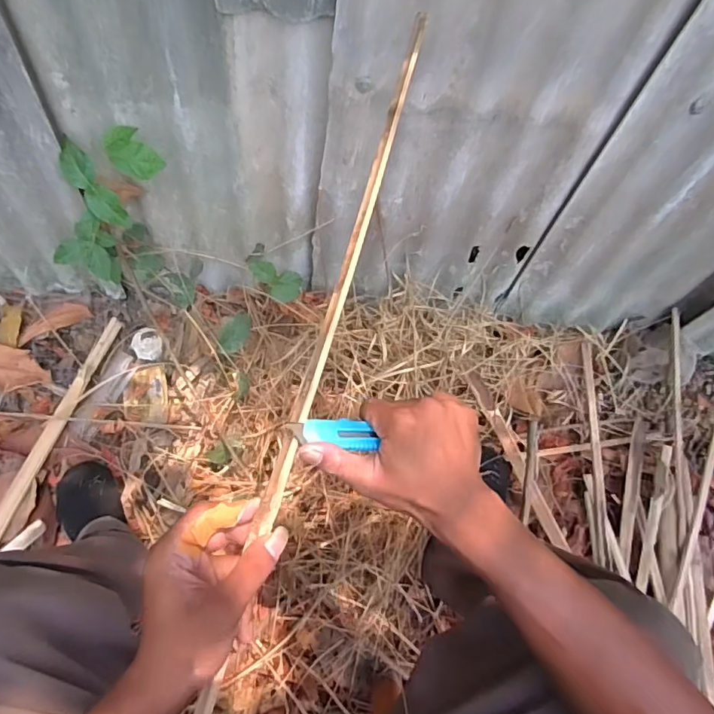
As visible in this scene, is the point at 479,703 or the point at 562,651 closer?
the point at 562,651

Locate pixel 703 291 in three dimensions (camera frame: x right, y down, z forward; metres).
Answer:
(0.569, -0.104, 0.915)

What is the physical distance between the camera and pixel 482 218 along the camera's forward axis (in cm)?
81.3

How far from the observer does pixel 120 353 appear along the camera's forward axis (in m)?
0.883

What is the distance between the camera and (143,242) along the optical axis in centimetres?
83.9

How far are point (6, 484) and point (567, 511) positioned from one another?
92.8 cm

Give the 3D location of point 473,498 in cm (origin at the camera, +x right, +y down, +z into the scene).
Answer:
(8.3, 10.3, 37.0)

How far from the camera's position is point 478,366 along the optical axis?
93.7 cm

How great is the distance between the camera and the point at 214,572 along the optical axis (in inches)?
13.09

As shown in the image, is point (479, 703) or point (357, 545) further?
point (357, 545)

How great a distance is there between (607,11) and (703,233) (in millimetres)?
396

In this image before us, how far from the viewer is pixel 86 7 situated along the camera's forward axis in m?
0.552

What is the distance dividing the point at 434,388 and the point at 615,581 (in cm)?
48.1

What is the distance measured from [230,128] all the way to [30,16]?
244 mm

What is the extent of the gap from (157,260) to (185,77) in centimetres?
29.5

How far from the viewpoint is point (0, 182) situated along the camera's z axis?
708 millimetres

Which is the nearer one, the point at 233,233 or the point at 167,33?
the point at 167,33

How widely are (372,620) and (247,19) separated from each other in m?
0.786

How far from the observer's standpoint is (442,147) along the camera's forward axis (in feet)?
2.342

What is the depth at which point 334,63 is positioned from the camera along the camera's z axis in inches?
24.48

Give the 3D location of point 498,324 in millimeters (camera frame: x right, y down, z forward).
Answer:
(256, -56, 978)

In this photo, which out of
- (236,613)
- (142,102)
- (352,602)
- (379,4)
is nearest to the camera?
(236,613)

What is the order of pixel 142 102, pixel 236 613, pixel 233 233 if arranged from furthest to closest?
1. pixel 233 233
2. pixel 142 102
3. pixel 236 613
